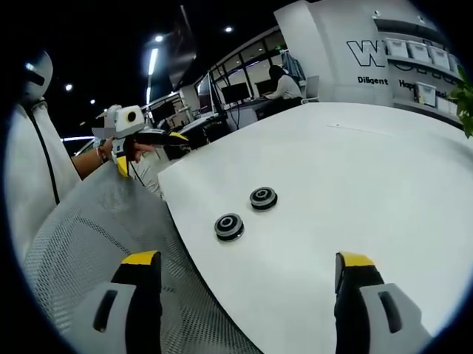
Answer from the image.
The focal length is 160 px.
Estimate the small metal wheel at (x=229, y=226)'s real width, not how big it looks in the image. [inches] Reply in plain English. To fit around the small metal wheel at (x=229, y=226), the fingers should spread 1.6 in.
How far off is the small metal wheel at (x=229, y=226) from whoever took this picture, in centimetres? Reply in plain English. From the viewpoint of this photo, the small metal wheel at (x=229, y=226) is 21.3 cm away.
